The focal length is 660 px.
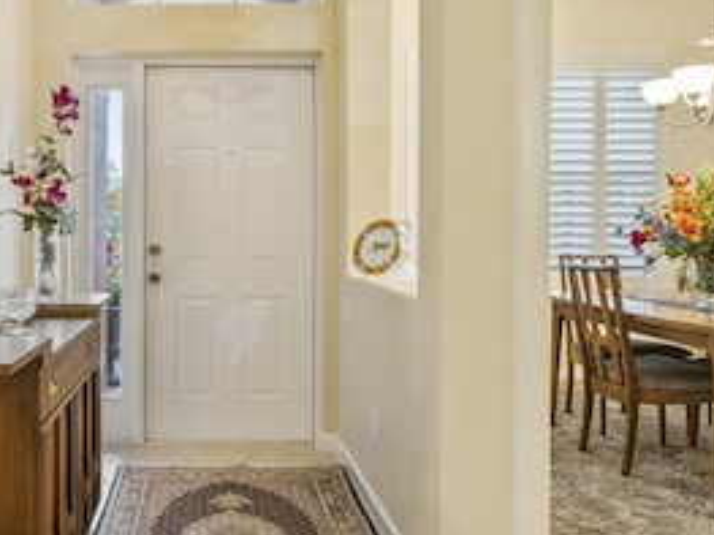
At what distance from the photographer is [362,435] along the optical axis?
3.03 metres

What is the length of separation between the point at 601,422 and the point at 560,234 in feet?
5.69

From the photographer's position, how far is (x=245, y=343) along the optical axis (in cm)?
366

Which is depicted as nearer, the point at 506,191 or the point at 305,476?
the point at 506,191

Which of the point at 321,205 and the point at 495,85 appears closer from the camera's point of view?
the point at 495,85

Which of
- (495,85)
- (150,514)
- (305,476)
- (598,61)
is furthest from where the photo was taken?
(598,61)

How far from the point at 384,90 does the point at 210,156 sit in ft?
3.20

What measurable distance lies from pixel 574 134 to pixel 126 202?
352 centimetres

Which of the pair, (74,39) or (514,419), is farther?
(74,39)

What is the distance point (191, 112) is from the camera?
3515 mm

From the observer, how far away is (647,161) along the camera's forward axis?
5.56m

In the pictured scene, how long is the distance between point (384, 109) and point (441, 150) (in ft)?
4.87

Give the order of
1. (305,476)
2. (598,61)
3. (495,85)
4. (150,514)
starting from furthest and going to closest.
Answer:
1. (598,61)
2. (305,476)
3. (150,514)
4. (495,85)

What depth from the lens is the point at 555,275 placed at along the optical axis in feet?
17.6

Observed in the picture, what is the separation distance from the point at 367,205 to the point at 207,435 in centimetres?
154

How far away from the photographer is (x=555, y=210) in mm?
5412

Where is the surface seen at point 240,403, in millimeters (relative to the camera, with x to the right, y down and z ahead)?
(-683, 753, 3660)

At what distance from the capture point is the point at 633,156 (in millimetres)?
5539

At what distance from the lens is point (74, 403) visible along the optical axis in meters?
2.14

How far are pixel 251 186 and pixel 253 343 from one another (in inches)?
34.5

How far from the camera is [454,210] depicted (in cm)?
197

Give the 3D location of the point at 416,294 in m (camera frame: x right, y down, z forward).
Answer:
(0.17, 0.09, 2.34)

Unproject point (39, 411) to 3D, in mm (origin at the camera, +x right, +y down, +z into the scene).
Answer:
(-833, 377, 1599)
